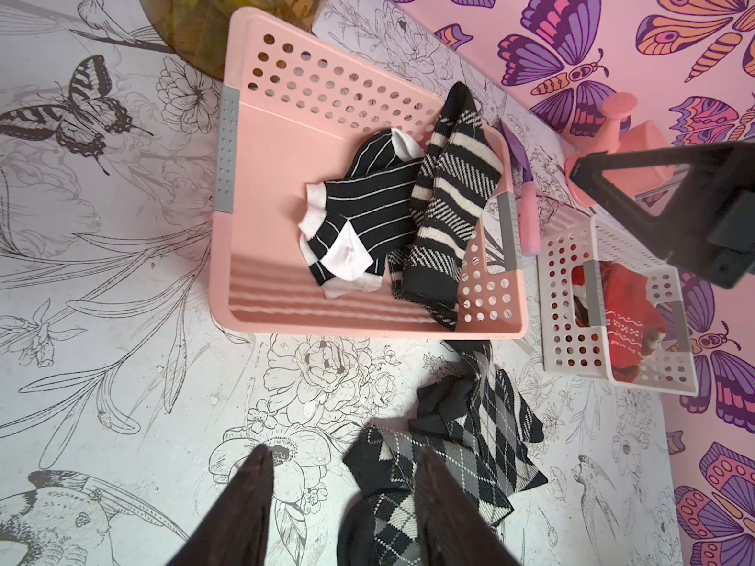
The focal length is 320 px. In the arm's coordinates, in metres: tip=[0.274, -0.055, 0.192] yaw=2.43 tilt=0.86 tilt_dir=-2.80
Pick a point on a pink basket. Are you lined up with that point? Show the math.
Pink basket: pixel (305, 100)
Spot straight below the gripper: (228, 405)
Error right in the picture ≈ 0.039 m
Error up in the picture ≈ 0.249 m
Picture right, in the arm's axes = (cos(yaw), sin(yaw)) = (cos(2.43), sin(2.43)) = (-0.757, 0.653)
Picture up, in the arm's axes = (-sin(yaw), cos(yaw)) = (-0.653, -0.757)
Move = error right × picture right + error up × picture up = 0.039 × (-0.757, 0.653) + 0.249 × (-0.653, -0.757) = (-0.192, -0.163) m
Target = tip + move = (0.274, -0.055) + (-0.192, -0.163) = (0.082, -0.218) m
Length of the move = √((-0.192)² + (-0.163)²) = 0.252 m
Lined up (within 0.02 m)? 0.252 ≥ 0.02, so no
